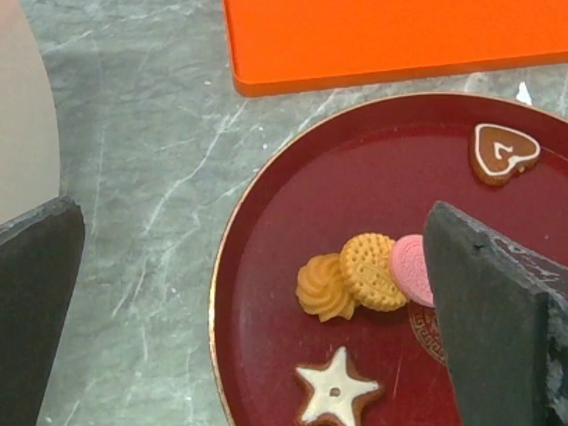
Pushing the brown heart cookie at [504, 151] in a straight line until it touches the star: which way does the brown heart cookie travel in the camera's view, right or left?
Left
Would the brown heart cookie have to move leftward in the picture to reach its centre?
Yes
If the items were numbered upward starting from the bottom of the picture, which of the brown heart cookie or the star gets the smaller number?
The star
